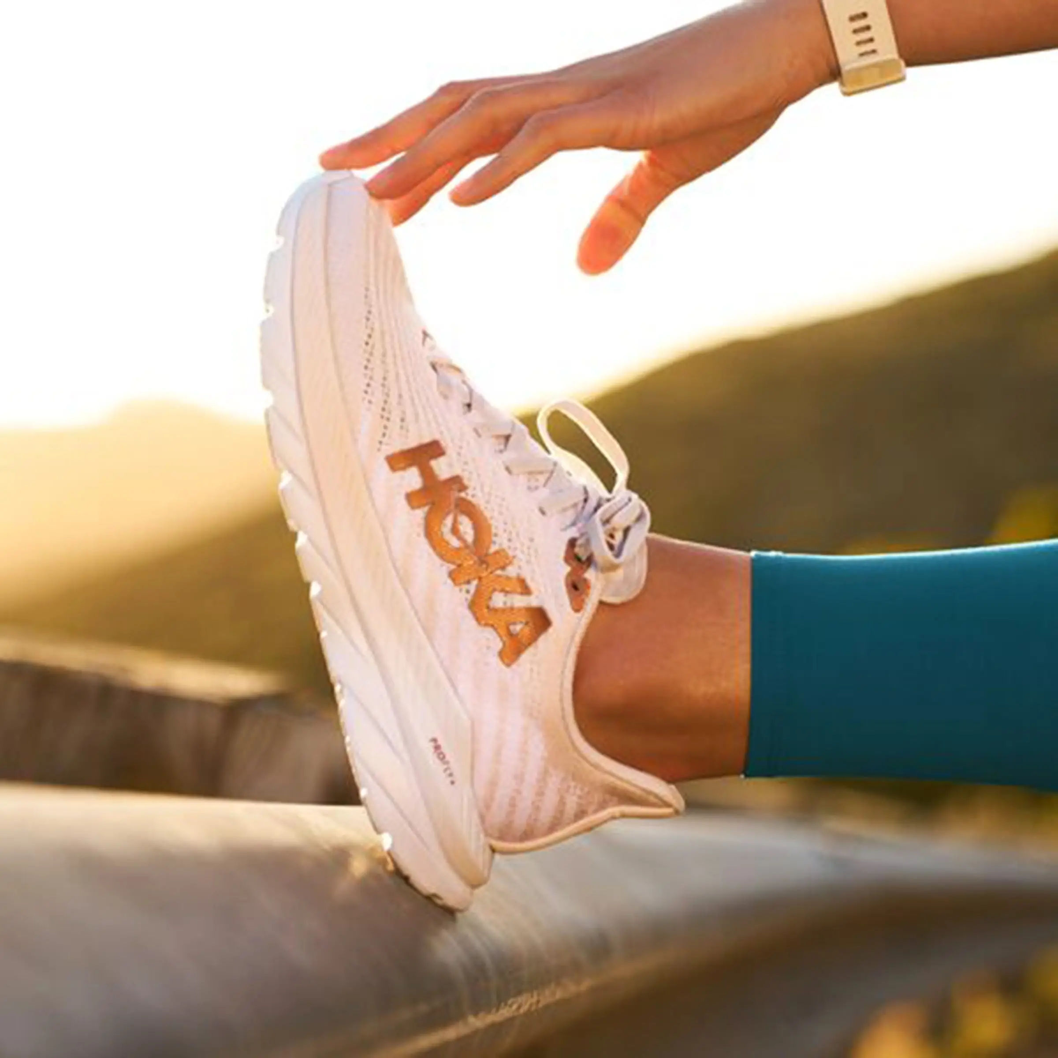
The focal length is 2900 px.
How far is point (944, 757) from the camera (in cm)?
109.3
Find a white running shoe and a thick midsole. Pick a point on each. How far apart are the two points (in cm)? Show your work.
White running shoe: at (441, 559), depth ≈ 110.4 cm
Thick midsole: at (369, 549), depth ≈ 108.6 cm
Difference across the image ≈ 2.7 cm
Depth difference = 110.4 - 108.6 = 1.8 cm
Distance = sqrt(difference across the image^2 + depth difference^2) = sqrt(2.7^2 + 1.8^2) = 3.2 cm
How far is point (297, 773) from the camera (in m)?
1.429
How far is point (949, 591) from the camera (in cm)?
110.1
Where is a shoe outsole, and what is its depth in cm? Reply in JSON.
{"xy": [340, 622], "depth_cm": 108.2}
